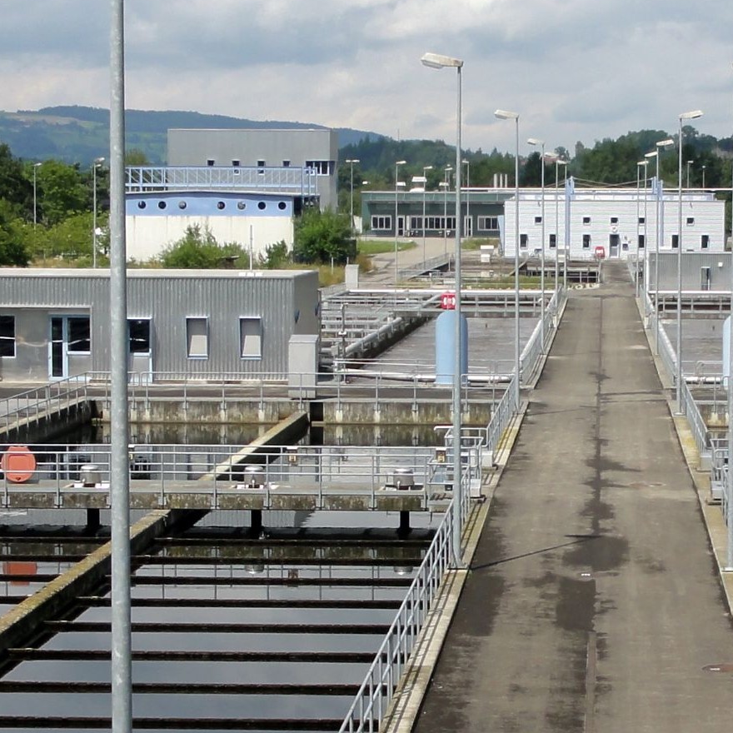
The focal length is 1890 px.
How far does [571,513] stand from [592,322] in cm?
4072

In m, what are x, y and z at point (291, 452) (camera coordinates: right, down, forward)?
(-1.44, 1.66, 36.63)

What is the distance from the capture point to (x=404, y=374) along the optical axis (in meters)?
55.3

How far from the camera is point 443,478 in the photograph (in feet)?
115

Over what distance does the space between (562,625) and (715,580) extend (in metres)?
3.34

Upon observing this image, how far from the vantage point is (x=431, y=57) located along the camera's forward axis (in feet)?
90.5

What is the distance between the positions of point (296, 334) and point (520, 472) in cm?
1964

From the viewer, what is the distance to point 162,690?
26.6 m

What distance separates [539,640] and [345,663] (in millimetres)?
5501

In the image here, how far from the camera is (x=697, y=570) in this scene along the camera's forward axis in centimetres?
2690

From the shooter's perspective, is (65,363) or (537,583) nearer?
(537,583)

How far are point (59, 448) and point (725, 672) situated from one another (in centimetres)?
1736

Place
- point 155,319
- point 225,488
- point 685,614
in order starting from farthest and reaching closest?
point 155,319, point 225,488, point 685,614

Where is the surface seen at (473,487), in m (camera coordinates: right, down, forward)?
(1.90, 2.15, 33.55)

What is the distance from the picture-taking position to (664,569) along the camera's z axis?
88.8 ft

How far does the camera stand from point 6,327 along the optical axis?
54.9 m

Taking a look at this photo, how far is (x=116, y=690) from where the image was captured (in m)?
11.2

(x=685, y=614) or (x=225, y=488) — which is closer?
(x=685, y=614)

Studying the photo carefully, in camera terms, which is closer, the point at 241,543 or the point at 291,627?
the point at 291,627

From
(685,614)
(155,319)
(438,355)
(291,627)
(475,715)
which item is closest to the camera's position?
(475,715)

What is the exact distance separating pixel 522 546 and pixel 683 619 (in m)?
5.11

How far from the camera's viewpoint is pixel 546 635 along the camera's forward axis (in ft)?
76.8

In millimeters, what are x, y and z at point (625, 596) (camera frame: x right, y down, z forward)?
(3492, 3117, 25376)
